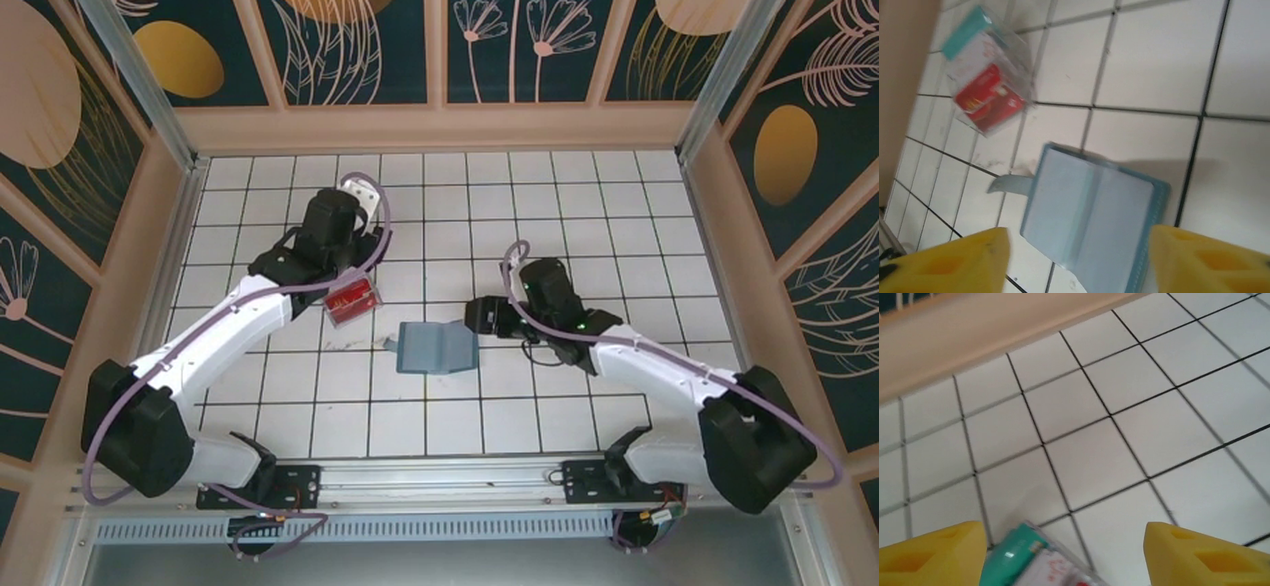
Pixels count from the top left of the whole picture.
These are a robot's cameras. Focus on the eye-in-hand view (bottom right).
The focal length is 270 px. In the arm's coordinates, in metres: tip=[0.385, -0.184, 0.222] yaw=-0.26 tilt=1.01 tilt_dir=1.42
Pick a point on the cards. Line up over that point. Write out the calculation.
Cards: pixel (1036, 567)
Spot straight below the gripper: (1098, 574)
Offset right in the image ≈ -0.051 m
Offset up in the image ≈ 0.003 m
Image right, in the arm's axes = (cos(yaw), sin(yaw)) = (cos(-0.26), sin(-0.26)) = (0.966, -0.257)
Image up, in the arm's axes = (-sin(yaw), cos(yaw)) = (0.257, 0.966)
Move = offset right × image right + offset up × image up = -0.051 × (0.966, -0.257) + 0.003 × (0.257, 0.966) = (-0.048, 0.016) m
Goal = tip + move = (0.385, -0.184) + (-0.048, 0.016) = (0.337, -0.168) m
Length of the move = √((-0.048)² + 0.016²) = 0.051 m
Lined up to begin with (within 0.02 m)? 0.051 ≥ 0.02, so no
